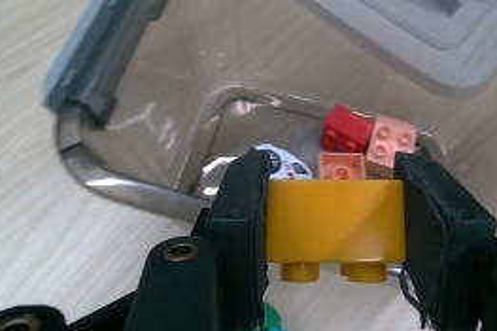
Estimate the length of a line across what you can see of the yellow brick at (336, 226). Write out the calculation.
Real span: about 1.9 cm
Edge pixels: (336, 180), (336, 261)
Span in pixels = 261 - 180 = 81 px
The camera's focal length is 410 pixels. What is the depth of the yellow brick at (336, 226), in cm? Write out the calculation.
Depth = focal length * real span / span in pixels = 410 * 1.9 / 81 = 9.6 cm
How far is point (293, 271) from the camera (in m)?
0.097
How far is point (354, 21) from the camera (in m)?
0.257
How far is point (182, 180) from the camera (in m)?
0.302
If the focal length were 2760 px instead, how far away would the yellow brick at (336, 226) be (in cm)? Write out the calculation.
Depth = focal length * real span / span in pixels = 2760 * 1.9 / 81 = 64.7 cm
